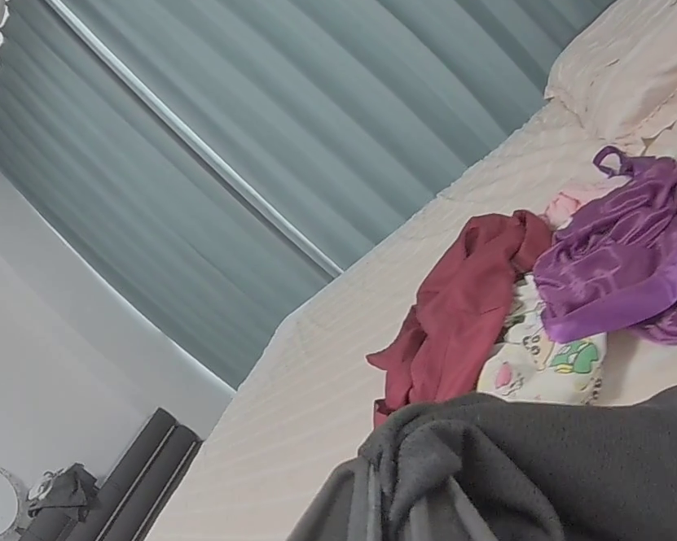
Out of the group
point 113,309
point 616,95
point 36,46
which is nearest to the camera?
point 616,95

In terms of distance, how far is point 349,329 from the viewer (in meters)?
1.154

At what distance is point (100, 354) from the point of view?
8.907 ft

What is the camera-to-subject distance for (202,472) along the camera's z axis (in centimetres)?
128.7

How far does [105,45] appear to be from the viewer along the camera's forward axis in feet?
6.070

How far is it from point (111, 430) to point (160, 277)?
110.1 centimetres

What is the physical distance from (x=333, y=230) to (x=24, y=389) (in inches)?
91.56

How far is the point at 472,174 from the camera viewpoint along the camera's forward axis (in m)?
1.261

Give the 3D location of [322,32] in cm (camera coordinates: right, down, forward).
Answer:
(-7.7, -93.4, 151.5)

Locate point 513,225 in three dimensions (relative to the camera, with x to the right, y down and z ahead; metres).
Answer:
(0.244, -0.061, 0.555)

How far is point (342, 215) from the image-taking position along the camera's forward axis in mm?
1974

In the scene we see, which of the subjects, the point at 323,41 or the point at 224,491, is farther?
the point at 323,41

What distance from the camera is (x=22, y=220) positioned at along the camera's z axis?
274.3 centimetres

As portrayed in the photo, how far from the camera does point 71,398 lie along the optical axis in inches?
100.92

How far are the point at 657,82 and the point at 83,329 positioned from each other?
3240 millimetres

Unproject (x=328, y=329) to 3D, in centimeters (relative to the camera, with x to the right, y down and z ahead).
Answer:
(-3.1, 18.4, 130.5)

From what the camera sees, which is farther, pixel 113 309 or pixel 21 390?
pixel 113 309

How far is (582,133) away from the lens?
0.751m

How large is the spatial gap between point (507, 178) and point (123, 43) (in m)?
1.937

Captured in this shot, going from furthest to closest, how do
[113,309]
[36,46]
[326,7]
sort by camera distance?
[113,309] > [36,46] > [326,7]

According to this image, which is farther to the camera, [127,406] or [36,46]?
[127,406]

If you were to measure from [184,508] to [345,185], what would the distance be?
4.612 feet

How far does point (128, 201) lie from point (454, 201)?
6.657 ft
